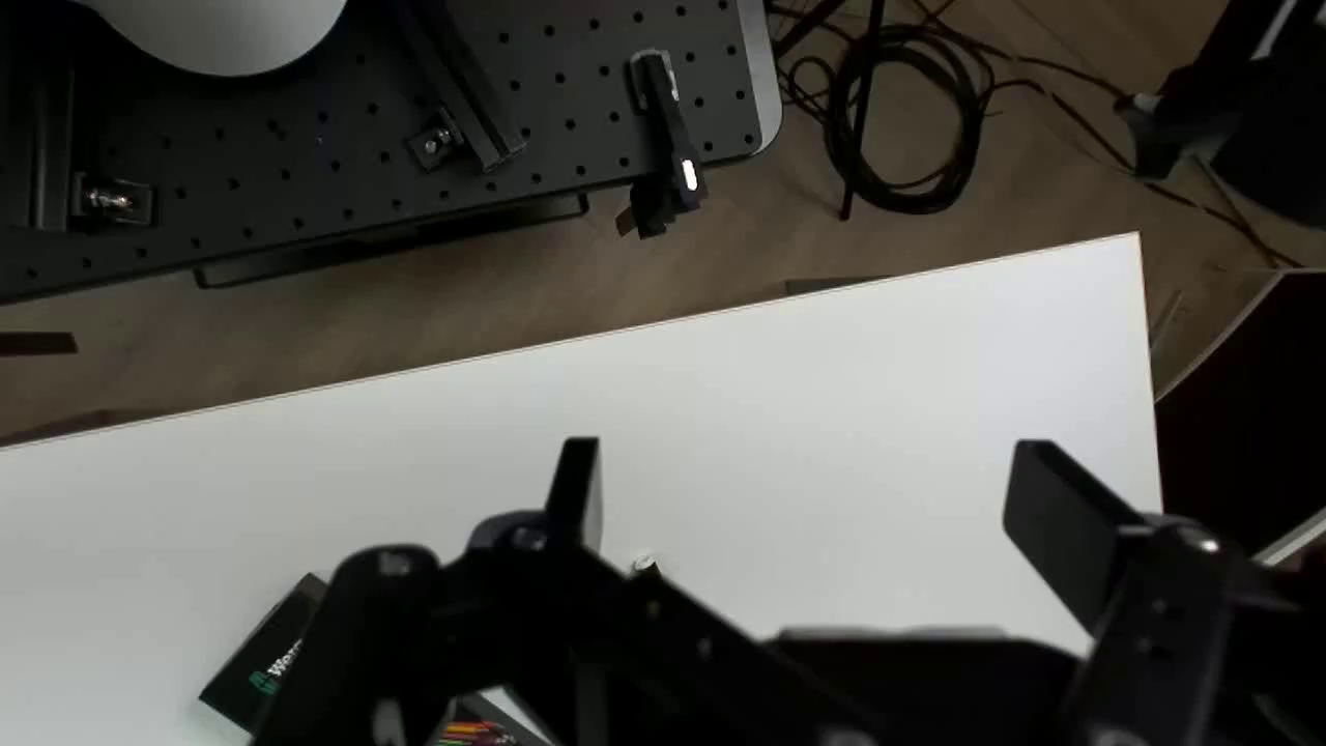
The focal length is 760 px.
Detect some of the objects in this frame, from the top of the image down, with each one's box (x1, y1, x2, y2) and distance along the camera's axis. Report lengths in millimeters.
- black perforated metal board: [0, 0, 761, 302]; 477 mm
- coiled black cable: [779, 0, 1302, 267]; 1430 mm
- black clamp: [616, 50, 708, 238]; 511 mm

